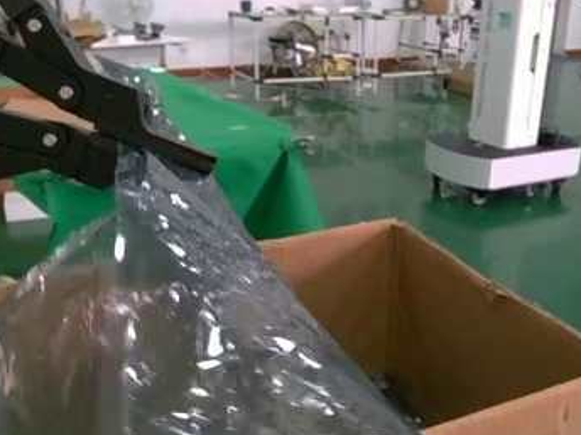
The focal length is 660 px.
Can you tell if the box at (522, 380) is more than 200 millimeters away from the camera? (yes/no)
Yes.
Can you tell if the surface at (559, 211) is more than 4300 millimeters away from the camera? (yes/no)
No.
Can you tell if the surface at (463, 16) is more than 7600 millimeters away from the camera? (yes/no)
No.
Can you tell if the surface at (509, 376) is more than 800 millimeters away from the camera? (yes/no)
No.
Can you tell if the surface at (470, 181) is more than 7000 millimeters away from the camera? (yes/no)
No.
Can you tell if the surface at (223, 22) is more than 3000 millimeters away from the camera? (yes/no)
Yes.
